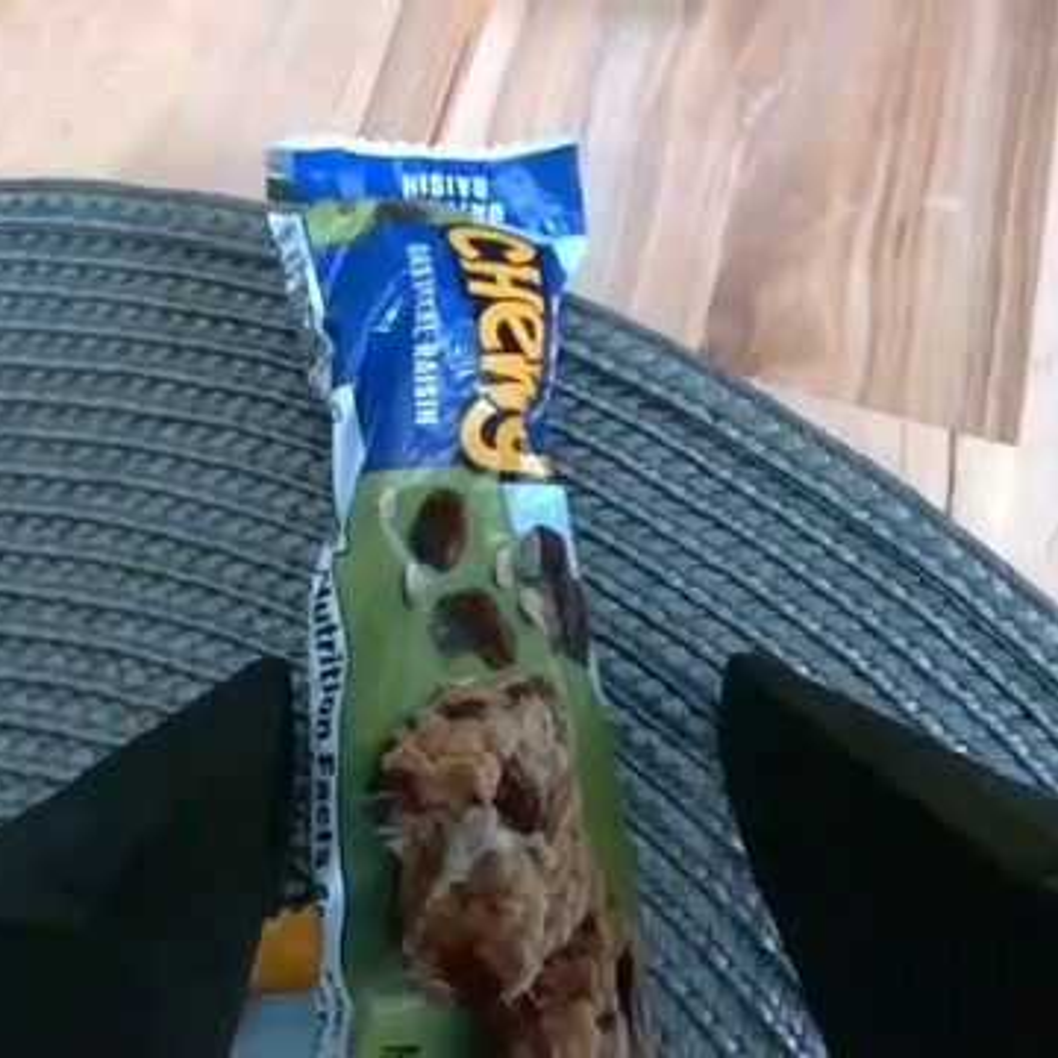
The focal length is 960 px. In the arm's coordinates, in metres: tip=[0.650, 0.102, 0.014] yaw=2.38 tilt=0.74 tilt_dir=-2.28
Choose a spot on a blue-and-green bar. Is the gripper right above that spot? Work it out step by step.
Blue-and-green bar: pixel (462, 559)
Going straight down, the gripper lands at: (508, 693)
Gap right in the picture ≈ -0.005 m
Gap up in the picture ≈ 0.009 m
Picture right, in the arm's axes = (cos(yaw), sin(yaw)) = (cos(2.38), sin(2.38)) = (-0.724, 0.690)
Picture up, in the arm's axes = (-sin(yaw), cos(yaw)) = (-0.690, -0.724)
Move = gap right × picture right + gap up × picture up = -0.005 × (-0.724, 0.690) + 0.009 × (-0.690, -0.724) = (-0.003, -0.010) m
Target = tip + move = (0.650, 0.102) + (-0.003, -0.010) = (0.647, 0.092) m
Length of the move = √((-0.003)² + (-0.010)²) = 0.010 m
Lined up (within 0.02 m)? 0.010 < 0.02, so yes
